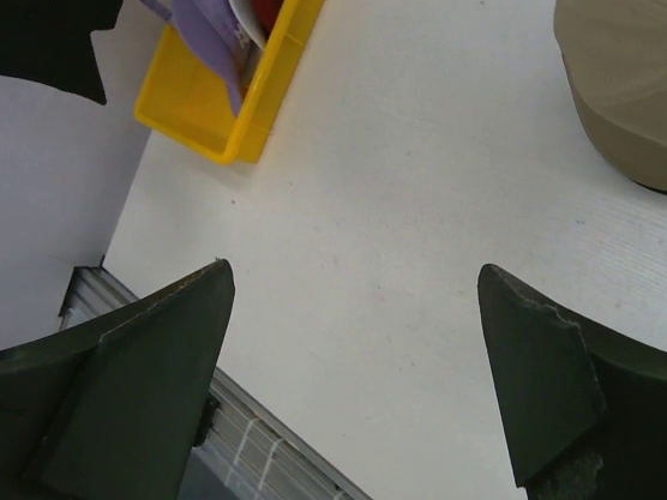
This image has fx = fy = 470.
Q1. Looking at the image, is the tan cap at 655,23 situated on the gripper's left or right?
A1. Going by the photo, right.

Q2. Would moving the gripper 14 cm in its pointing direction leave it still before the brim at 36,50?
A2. Yep.

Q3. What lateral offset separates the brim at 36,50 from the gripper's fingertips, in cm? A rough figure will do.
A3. Estimate: 29 cm left.

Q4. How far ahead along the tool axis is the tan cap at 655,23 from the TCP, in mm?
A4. Looks like 121 mm.

